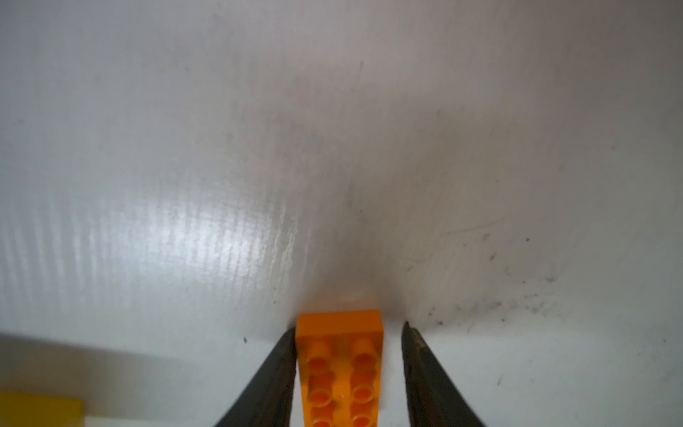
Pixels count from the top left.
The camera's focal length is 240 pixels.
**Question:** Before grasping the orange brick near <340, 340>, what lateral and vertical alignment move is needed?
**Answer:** 0.2 cm to the left, 1.1 cm up

